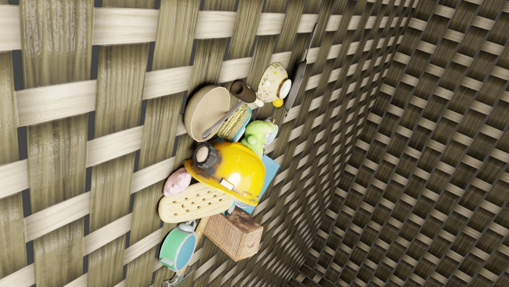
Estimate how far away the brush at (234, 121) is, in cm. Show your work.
Edges: (248, 105), (222, 141)
True span across the line of sight ≈ 13.5 cm
Span in the image = √((248 − 222)² + (141 − 105)²) = 44 px
Focal length ≈ 360 px
Depth = focal length × true span ÷ span in the image = 360 × 13.5 ÷ 44 = 110.5 cm
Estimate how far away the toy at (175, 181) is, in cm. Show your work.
Edges: (163, 195), (188, 173)
True span across the line of sight ≈ 8.9 cm
Span in the image = √((188 − 163)² + (195 − 173)²) = 33 px
Depth = focal length × true span ÷ span in the image = 360 × 8.9 ÷ 33 = 97.1 cm
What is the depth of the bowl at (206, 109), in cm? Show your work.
Edges: (220, 86), (194, 140)
True span across the line of sight ≈ 15.2 cm
Span in the image = √((220 − 194)² + (140 − 86)²) = 60 px
Depth = focal length × true span ÷ span in the image = 360 × 15.2 ÷ 60 = 91.2 cm
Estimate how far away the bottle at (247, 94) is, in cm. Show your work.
Edges: (232, 84), (262, 106)
True span across the line of sight ≈ 11.5 cm
Span in the image = √((262 − 232)² + (106 − 84)²) = 37 px
Depth = focal length × true span ÷ span in the image = 360 × 11.5 ÷ 37 = 111.9 cm
